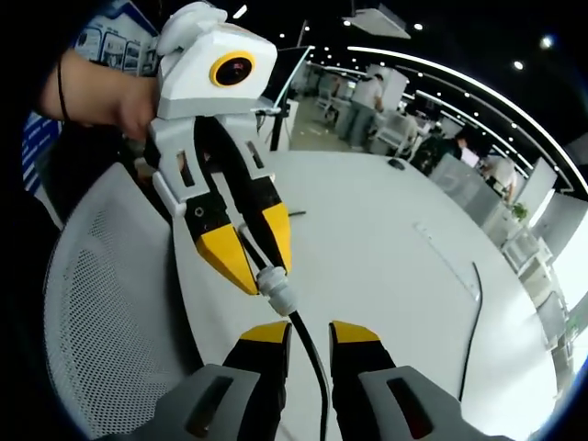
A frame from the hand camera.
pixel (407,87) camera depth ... 3.77 m
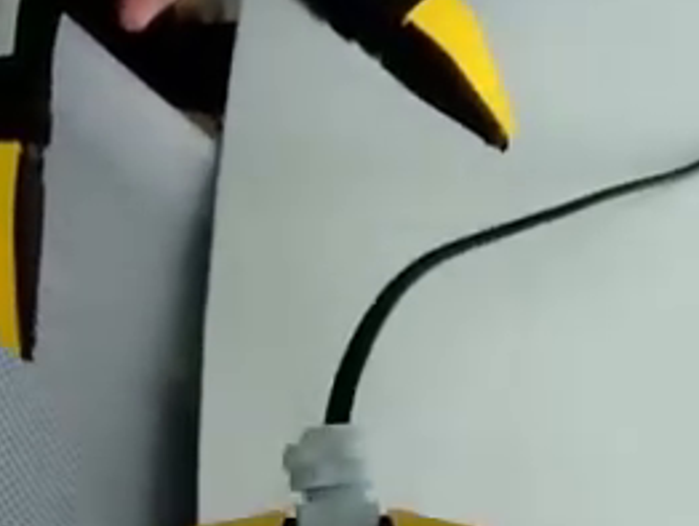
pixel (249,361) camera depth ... 0.27 m
